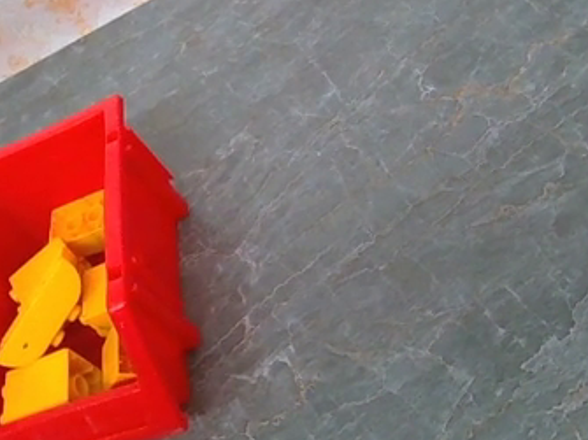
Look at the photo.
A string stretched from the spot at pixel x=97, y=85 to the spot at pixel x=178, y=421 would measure 32 centimeters.
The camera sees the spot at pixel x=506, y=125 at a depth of 37 centimeters.
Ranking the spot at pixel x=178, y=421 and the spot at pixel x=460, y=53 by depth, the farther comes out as the spot at pixel x=460, y=53.
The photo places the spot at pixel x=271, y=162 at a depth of 42 centimeters.
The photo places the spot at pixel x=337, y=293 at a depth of 35 centimeters.
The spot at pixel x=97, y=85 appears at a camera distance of 54 centimeters.
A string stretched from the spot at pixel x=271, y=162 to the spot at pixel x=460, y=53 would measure 13 centimeters.
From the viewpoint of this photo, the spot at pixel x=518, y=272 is 32 centimeters away.
